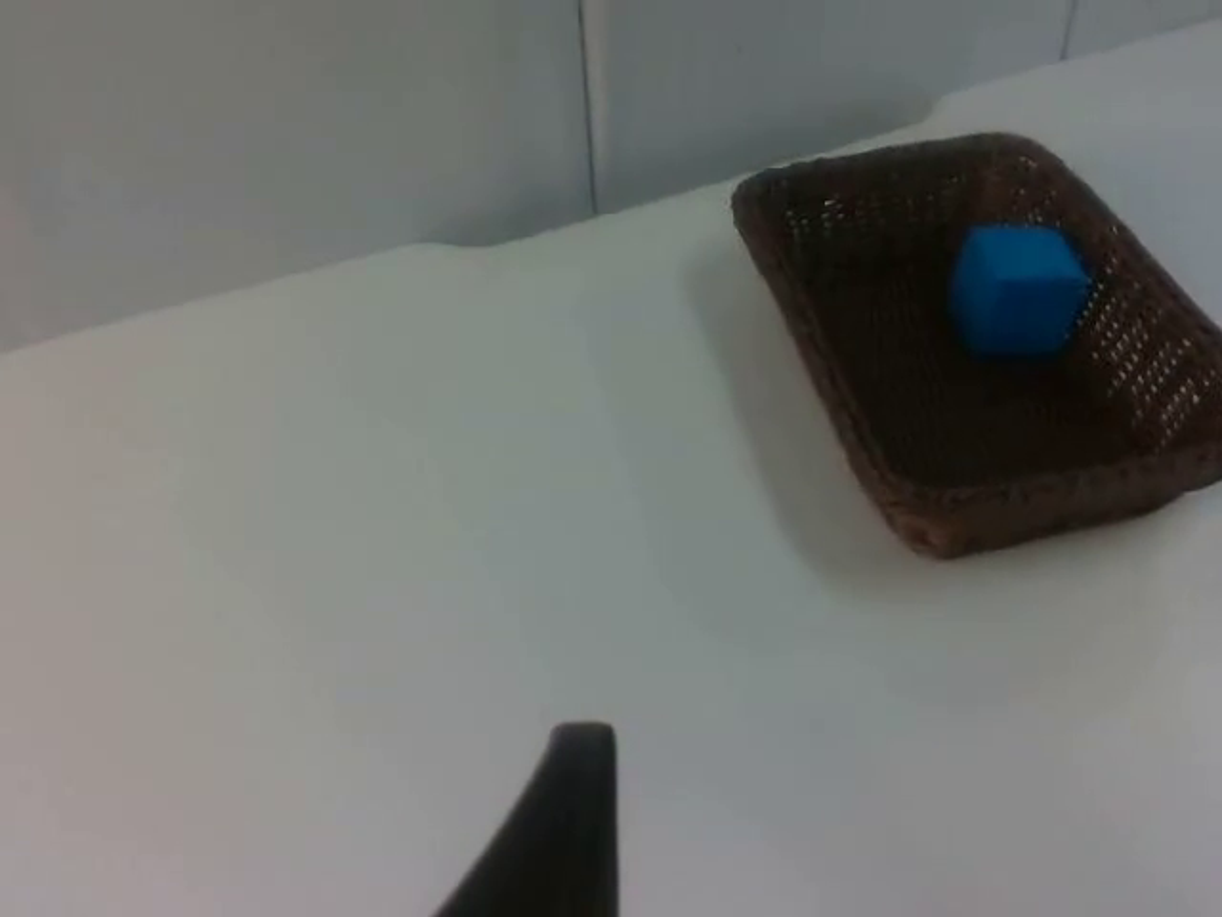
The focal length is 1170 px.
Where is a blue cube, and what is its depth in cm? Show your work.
Pixel: (1022, 287)
Endpoints: (949, 291), (1091, 291)
Span in the image = 1091 - 949 = 142 px
Physical span ~ 7.3 cm
Depth = focal length * physical span / span in the image = 1170 * 7.3 / 142 = 60.1 cm
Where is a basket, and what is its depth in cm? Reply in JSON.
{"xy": [825, 369], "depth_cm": 55.8}
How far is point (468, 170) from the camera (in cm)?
75.2
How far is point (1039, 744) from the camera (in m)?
0.484
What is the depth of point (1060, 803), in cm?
46.5
